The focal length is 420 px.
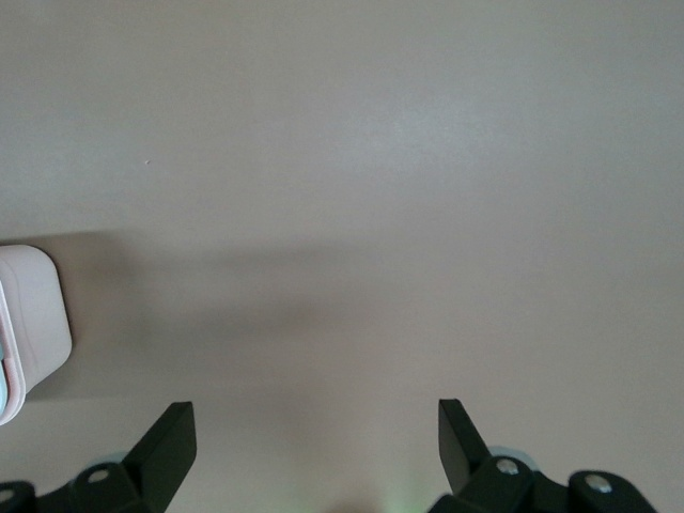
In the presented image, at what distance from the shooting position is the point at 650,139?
562mm

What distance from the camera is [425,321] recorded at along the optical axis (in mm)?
617

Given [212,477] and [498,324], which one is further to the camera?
[212,477]

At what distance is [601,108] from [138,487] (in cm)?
65.8

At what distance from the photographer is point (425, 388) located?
637 millimetres

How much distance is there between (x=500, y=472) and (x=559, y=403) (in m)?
0.633

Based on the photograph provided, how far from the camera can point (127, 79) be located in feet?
1.854

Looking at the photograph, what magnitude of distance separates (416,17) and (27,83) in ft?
1.777

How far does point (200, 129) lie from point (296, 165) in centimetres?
14.3

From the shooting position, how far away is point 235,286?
2.019ft

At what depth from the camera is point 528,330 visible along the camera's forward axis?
61.6cm

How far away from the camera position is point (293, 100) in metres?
0.565

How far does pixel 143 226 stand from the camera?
0.602 metres

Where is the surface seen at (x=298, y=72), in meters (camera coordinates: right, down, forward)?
(-0.062, -0.252, 0.558)

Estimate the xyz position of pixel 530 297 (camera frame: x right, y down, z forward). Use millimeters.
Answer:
(274, 58, 607)

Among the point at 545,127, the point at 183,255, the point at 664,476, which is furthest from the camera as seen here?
the point at 664,476

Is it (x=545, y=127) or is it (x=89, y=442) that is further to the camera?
(x=89, y=442)

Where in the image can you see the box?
[32,322]
